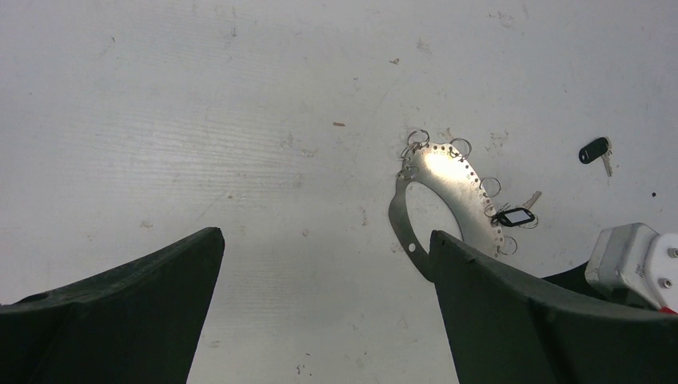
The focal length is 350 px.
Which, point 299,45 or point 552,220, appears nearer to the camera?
point 299,45

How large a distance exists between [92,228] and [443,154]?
0.336 meters

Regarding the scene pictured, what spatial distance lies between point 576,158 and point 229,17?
0.438 meters

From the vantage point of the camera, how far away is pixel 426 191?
37.1cm

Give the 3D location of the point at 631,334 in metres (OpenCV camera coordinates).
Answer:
(0.041, 0.019, 0.047)

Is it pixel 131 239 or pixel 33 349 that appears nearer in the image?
pixel 33 349

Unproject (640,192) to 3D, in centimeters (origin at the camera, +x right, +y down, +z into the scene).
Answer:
(42.3, -0.5, 47.6)

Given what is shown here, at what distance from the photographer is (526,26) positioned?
413 millimetres

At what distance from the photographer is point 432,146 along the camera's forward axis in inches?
14.64

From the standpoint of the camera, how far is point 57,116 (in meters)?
0.268

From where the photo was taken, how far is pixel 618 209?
462 mm

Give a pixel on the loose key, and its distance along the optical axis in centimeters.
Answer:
[593, 150], 44.3 centimeters

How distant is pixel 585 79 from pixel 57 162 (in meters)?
0.583

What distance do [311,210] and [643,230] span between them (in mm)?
241

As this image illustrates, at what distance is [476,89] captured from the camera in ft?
1.280

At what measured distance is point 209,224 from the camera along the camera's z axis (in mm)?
304

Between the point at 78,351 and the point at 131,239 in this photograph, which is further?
the point at 131,239

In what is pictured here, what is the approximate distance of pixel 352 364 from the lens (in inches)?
13.63
